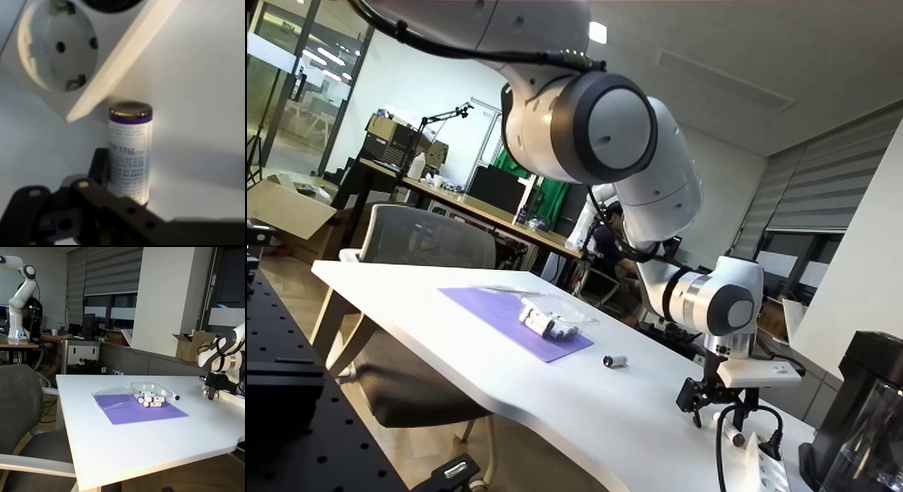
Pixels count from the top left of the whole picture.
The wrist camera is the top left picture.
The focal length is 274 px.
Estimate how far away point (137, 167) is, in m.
0.150
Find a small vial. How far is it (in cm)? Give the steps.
Pixel: (130, 160)
Endpoints: (108, 153), (150, 153)
Size in pixels = 150 - 108 = 42 px
Actual size ≈ 2.3 cm
Depth = focal length · actual size / size in pixels = 274 · 2.3 / 42 = 15.0 cm
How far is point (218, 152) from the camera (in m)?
0.148
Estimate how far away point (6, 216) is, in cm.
9.5
